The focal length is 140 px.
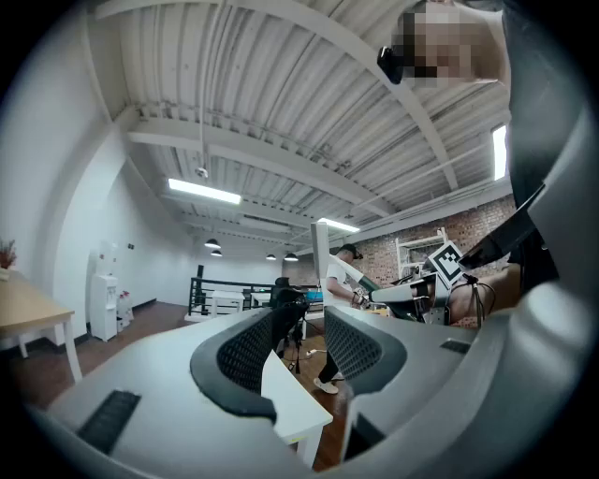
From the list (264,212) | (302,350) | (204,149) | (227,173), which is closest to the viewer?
(204,149)

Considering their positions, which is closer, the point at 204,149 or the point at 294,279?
the point at 204,149

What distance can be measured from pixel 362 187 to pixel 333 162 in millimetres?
943

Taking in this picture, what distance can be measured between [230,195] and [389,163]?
2648 millimetres

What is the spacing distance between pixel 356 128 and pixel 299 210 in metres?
2.60

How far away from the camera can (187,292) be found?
4.89 m

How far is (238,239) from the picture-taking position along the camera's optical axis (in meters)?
5.77

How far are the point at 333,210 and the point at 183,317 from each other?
470.5cm

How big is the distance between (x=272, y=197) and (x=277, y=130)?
1775 millimetres

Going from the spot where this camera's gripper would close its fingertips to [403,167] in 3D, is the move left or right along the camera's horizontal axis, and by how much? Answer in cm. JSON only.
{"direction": "right", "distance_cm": 181.2}

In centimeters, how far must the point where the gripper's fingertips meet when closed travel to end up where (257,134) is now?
218.1

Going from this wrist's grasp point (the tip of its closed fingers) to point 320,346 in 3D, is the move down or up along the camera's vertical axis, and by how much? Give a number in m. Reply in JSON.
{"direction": "down", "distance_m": 1.922}

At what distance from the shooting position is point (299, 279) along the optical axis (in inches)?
226.87

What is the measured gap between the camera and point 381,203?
295.2cm

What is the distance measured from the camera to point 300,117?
54.51 inches

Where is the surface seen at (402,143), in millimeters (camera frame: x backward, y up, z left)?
(-1525, 1360, -1482)

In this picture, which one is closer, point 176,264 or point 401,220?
point 401,220

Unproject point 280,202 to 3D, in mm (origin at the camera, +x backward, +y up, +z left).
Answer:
(-3450, 898, 477)

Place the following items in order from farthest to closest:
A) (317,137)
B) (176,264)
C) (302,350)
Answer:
(176,264)
(302,350)
(317,137)

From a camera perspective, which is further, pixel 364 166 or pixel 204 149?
pixel 364 166

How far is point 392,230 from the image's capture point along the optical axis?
11.351 ft

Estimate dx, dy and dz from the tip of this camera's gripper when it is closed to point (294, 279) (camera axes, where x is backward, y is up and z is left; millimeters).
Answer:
(-5853, -1724, 226)

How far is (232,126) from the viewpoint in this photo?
146.2cm

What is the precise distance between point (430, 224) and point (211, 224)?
21.617ft

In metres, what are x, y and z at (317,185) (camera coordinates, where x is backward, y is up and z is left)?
(-2.211, 0.861, -0.300)

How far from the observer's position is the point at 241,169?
229.8 centimetres

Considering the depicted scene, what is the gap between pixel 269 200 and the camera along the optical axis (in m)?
3.39
